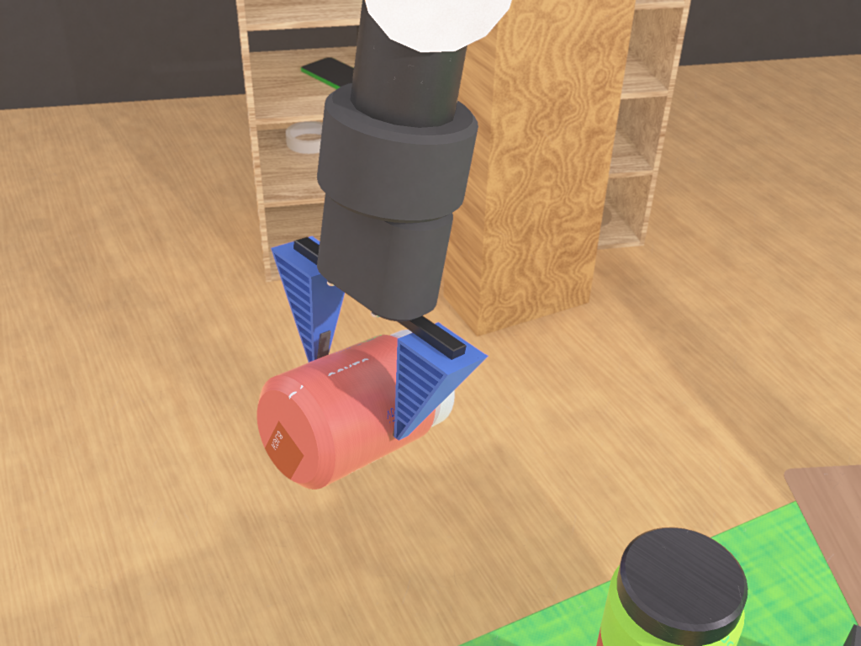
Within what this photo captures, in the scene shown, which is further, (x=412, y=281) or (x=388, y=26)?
(x=412, y=281)

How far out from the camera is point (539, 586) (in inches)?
52.34

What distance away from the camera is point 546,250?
169.5 centimetres

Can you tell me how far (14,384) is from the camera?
1.623 metres

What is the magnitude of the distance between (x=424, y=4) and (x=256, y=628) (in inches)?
41.30

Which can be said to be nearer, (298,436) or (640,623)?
(640,623)

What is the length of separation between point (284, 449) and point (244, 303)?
1332mm

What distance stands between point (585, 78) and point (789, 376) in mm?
629

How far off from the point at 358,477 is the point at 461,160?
1.092 m

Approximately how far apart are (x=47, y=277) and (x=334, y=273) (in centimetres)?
153.7

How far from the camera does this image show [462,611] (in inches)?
51.03

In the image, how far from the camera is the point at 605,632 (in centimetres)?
44.9

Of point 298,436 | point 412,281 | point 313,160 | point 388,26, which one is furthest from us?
point 313,160

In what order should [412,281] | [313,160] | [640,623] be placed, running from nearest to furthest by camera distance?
[640,623] < [412,281] < [313,160]

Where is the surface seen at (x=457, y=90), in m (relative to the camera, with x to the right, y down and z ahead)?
(0.012, -0.104, 0.433)

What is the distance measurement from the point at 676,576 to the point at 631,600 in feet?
0.078

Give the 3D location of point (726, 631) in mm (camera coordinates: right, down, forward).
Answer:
(127, 132, 415)

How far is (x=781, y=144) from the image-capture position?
2.350m

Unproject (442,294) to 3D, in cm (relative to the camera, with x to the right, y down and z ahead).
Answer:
(2.3, -5.3, 184.5)

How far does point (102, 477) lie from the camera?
1.467 m

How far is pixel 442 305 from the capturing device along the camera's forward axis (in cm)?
181.9

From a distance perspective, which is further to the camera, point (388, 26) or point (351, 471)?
point (351, 471)

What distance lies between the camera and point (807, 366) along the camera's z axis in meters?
1.705
